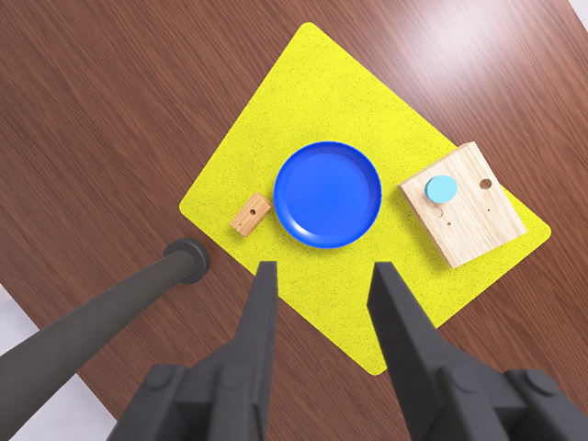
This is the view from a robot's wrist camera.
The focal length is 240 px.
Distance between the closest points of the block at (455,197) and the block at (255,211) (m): 0.21
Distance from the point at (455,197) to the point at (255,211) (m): 0.31
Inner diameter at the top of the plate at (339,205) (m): 0.17
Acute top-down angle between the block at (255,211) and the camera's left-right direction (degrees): 49
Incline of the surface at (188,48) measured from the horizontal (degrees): 0
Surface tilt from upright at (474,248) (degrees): 90
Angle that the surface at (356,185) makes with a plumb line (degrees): 90
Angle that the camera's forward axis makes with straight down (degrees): 14
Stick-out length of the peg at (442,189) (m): 0.01
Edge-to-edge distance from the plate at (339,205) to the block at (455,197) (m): 0.03
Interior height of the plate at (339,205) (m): 0.02
